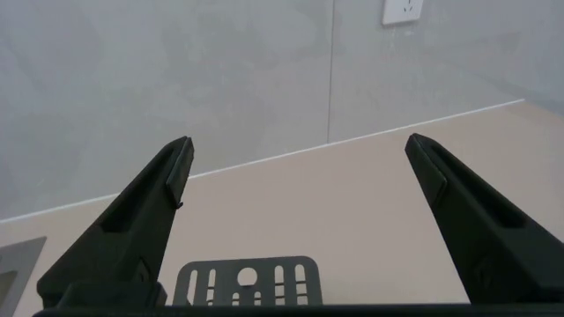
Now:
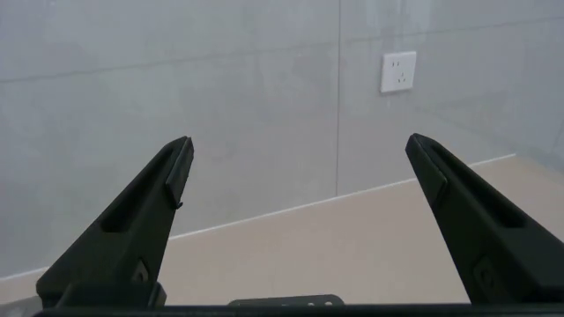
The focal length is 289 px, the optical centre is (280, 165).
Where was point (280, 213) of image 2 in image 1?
[267, 161]
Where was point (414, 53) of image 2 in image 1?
out of view
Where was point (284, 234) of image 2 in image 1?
[270, 183]
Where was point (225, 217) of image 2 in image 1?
[207, 166]
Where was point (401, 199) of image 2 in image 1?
[396, 147]
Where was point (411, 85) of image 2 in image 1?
[418, 16]
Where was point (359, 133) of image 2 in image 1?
[355, 74]
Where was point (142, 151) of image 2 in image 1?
[106, 92]
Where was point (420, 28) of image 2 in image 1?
out of view
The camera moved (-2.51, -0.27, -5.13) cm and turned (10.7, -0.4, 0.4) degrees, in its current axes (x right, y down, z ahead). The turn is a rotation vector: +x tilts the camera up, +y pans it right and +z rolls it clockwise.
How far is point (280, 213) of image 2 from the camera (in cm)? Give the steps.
Match in image 1: (267, 161)
Lens distortion: small
Corrected for the turn = (267, 161) rotated by (-10.7, 0.4, -0.4) degrees = (269, 216)
Shift in x = 269 − 280 = -11 px
Pixels from centre = 269 − 280 = -11 px
Depth = (focal length × move right − pixels from centre × move ahead) / shift = (289 × (-2.51) − (-11) × (-5.13)) / (-11) = (-725.39 − 56.43) / (-11) = -781.82 / (-11) = 71.1 cm
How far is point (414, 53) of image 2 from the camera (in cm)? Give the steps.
Match in image 1: out of view, so can't triangulate
Estimated depth ≈ 61.6 cm
